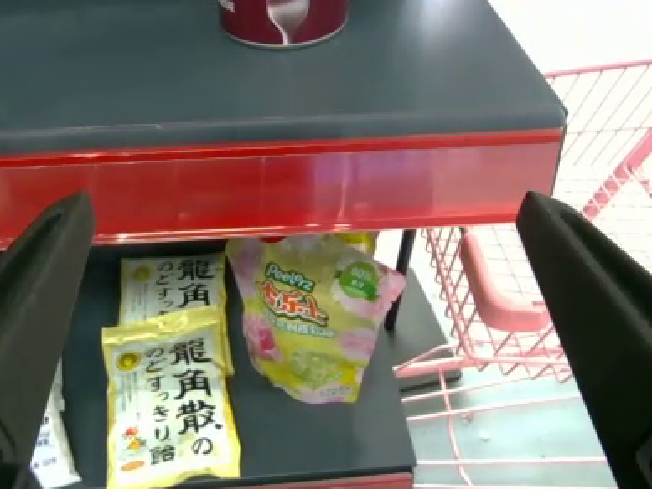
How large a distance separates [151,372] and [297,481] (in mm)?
155

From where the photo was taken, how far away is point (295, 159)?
0.758ft

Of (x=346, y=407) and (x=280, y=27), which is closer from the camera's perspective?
(x=280, y=27)

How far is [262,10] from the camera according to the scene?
247 millimetres

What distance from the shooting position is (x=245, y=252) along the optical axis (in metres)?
0.46

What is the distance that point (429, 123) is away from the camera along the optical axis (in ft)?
0.77

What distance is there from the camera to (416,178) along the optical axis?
0.807 feet

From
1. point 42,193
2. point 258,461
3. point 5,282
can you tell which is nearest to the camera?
point 5,282

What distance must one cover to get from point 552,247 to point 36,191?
19.0 cm

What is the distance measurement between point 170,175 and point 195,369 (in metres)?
0.30

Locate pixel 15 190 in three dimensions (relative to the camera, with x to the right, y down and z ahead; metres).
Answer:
(-0.126, -0.022, 0.209)

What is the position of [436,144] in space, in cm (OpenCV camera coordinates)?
(4.6, -4.3, 23.9)

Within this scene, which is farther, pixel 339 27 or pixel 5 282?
pixel 339 27

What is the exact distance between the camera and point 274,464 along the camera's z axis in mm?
454

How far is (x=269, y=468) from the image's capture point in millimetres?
451

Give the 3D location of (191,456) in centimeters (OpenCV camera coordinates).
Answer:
(-11.0, 17.2, 44.3)

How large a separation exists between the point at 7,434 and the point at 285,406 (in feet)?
1.40

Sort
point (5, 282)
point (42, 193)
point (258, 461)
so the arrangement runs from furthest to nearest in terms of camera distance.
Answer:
point (258, 461)
point (42, 193)
point (5, 282)

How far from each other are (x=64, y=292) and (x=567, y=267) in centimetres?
9.5

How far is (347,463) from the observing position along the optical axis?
1.521 feet

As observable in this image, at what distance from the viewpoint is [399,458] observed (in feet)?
1.56

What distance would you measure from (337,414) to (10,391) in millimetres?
434
